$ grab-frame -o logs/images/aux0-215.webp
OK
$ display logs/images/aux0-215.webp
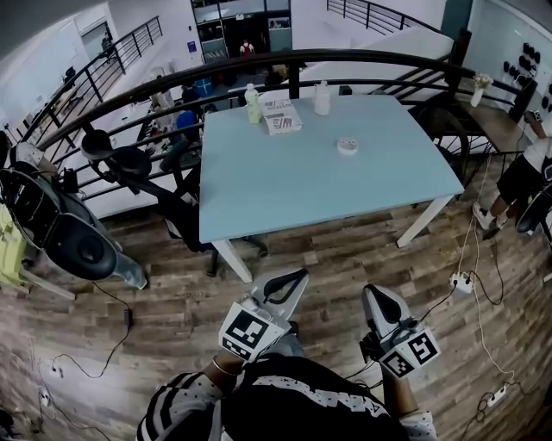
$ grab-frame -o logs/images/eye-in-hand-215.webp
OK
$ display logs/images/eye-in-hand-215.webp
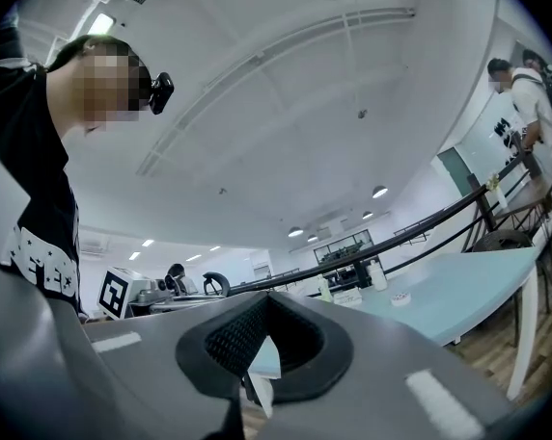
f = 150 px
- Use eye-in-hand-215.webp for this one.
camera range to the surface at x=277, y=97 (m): 2.1
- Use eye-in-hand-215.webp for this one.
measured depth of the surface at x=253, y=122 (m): 2.5
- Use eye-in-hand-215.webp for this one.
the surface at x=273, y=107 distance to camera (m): 2.3
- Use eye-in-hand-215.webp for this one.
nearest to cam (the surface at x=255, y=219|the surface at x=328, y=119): surface at x=328, y=119
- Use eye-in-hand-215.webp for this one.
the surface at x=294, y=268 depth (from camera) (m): 7.3
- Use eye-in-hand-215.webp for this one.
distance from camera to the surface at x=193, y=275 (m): 6.2
